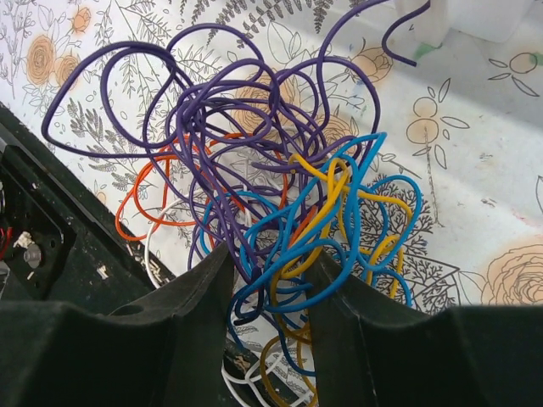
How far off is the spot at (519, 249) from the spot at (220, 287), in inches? 4.5in
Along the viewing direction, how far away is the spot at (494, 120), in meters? 0.130m
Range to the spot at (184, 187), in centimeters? 20.1cm
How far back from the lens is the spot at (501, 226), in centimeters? 12.9cm
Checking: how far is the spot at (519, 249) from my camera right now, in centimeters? 12.7cm
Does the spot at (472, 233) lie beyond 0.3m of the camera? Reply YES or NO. NO
